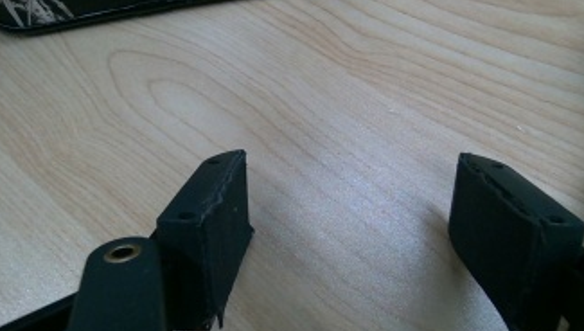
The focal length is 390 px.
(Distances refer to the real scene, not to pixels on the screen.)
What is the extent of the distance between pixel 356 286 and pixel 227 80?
0.265ft

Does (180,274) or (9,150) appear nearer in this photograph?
(180,274)

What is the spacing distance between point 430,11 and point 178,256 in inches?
5.24

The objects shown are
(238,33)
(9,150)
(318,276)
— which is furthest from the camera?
(238,33)

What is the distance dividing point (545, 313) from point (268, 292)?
0.205 ft

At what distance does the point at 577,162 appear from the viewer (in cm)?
11.5

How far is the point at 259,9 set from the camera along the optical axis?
153 millimetres

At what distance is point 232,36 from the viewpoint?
5.77 inches

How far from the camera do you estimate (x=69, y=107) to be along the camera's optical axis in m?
0.133

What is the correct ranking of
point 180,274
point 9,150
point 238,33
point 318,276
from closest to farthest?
point 180,274 → point 318,276 → point 9,150 → point 238,33

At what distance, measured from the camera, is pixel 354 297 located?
3.92 inches

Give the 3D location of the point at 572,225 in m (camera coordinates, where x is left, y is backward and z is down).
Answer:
(-0.047, -0.062, 0.010)

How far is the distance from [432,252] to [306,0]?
0.108 metres

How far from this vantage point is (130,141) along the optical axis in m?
0.126

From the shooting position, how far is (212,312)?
7.3 cm

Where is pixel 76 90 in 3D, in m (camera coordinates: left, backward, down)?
(0.073, -0.137, -0.025)

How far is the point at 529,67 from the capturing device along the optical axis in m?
0.134

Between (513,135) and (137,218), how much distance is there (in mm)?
117

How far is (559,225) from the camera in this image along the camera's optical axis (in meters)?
0.062

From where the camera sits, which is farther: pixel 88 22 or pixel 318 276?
pixel 88 22

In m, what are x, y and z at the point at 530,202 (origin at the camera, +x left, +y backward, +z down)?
(-0.044, -0.069, 0.007)

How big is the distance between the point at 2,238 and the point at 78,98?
49 mm
